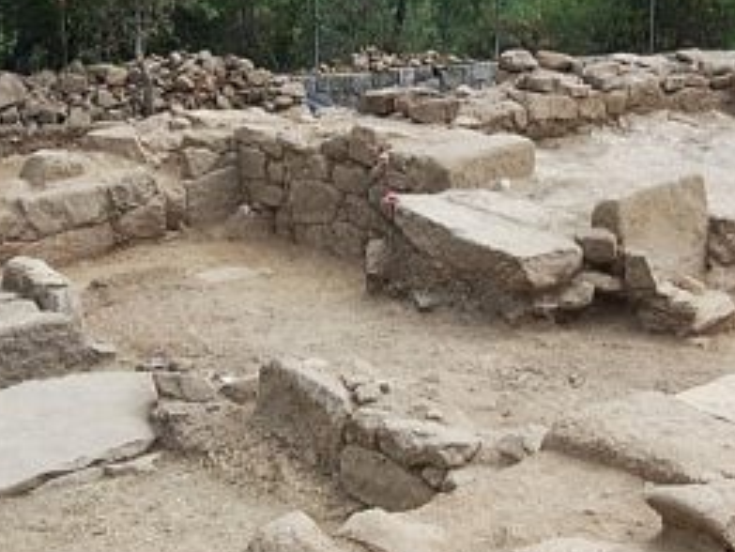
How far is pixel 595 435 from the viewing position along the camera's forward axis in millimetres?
4610

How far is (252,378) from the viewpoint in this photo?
6.41m

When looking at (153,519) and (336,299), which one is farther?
(336,299)

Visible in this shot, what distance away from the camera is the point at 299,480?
5.48 metres

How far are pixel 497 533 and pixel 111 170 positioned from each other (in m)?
6.45

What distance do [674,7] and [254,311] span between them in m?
16.2

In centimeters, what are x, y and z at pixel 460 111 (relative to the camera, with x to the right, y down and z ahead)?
(77, -136, 1077)

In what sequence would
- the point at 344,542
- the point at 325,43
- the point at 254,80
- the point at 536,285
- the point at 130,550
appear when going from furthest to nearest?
the point at 325,43 → the point at 254,80 → the point at 536,285 → the point at 130,550 → the point at 344,542

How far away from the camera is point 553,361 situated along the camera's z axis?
268 inches

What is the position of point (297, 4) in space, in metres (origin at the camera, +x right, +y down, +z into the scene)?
(-1.09, -4.19, 20.13)

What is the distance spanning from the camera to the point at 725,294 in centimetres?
742

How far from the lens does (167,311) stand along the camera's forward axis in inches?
316

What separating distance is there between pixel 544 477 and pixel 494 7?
20.4 m

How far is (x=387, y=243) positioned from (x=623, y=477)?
4.14 metres

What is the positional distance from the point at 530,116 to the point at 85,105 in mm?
5876

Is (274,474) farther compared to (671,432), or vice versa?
(274,474)

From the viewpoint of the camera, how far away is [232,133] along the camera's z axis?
1049 centimetres

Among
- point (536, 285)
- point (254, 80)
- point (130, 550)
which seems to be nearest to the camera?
point (130, 550)

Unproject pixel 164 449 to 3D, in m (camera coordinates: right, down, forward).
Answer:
(-0.88, 0.75, 5.81)

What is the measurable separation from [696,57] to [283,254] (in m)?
5.37

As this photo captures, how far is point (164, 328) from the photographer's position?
766cm

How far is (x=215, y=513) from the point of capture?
17.3 feet

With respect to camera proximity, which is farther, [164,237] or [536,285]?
[164,237]
